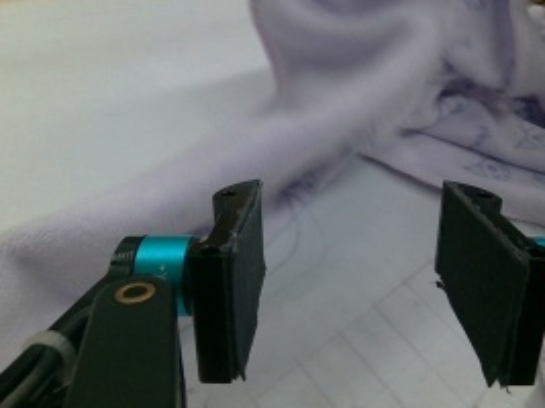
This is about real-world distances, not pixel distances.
distance from the spot at pixel [258, 239] to the spot at pixel [286, 315] is roughly 0.07 m
Of the pair the spot at pixel [286, 315] and the spot at pixel [54, 311], the one farther out is the spot at pixel [286, 315].
The vector from the spot at pixel [280, 319] to the spot at pixel [529, 127] has a length of 0.18 m.
The estimated depth of the spot at pixel [125, 47] from the camera is 0.26 m.
The scene depth at the spot at pixel [529, 127] is 0.24 m.
The spot at pixel [258, 239] sits 0.10 m from the camera.
The vector from the spot at pixel [276, 194] to the spot at pixel [125, 47] has a length of 0.13 m.
The spot at pixel [276, 194] appears at a camera distance of 0.20 m.
